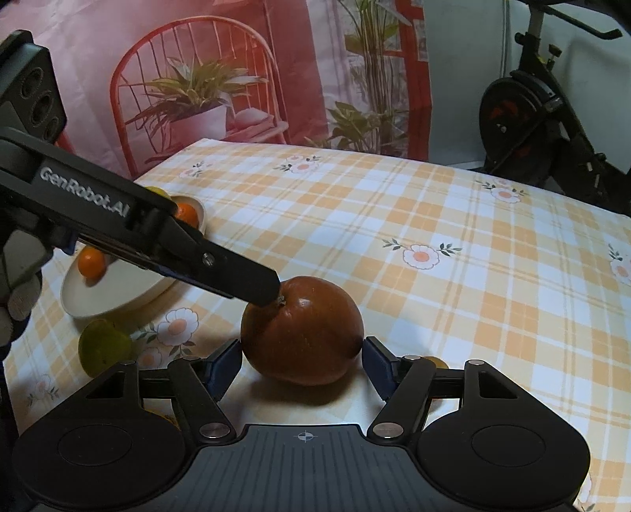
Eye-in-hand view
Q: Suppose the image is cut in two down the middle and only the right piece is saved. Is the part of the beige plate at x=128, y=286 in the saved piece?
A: no
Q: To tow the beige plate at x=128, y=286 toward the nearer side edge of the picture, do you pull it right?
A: no
